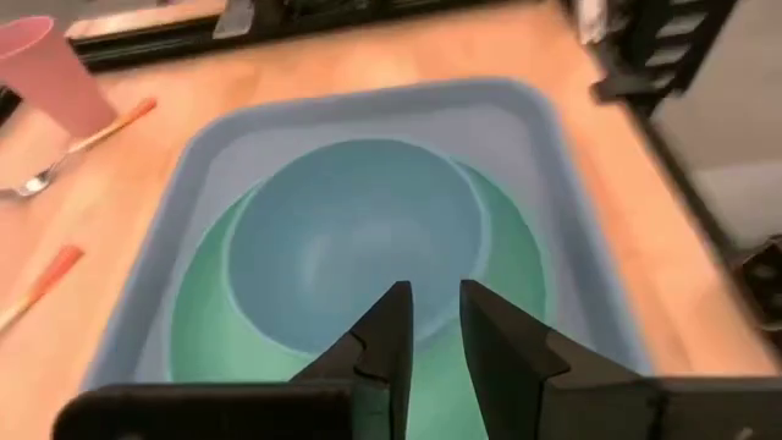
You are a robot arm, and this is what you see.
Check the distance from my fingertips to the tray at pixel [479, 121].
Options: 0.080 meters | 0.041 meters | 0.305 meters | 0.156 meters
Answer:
0.305 meters
